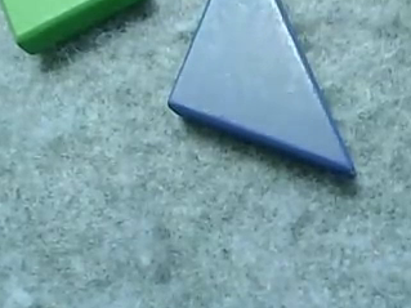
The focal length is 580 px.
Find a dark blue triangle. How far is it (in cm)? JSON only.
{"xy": [255, 72], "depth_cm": 13.1}
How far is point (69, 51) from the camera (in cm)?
14.9
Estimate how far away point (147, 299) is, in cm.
13.9
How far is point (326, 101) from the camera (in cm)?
13.7
